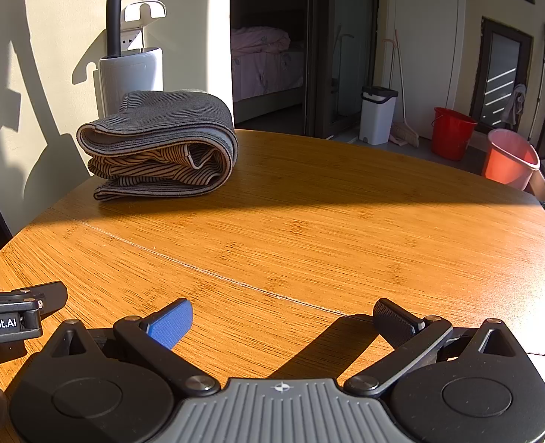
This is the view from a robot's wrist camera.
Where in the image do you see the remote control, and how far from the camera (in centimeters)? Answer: I can't see the remote control here.
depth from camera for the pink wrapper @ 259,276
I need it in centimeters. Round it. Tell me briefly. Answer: I can't see the pink wrapper here.
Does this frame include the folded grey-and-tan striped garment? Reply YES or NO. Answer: YES.
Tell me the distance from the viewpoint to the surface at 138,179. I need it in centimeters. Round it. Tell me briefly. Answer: From the lens, the surface at 138,179 is about 26 cm away.
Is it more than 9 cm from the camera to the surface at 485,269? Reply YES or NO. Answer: YES.
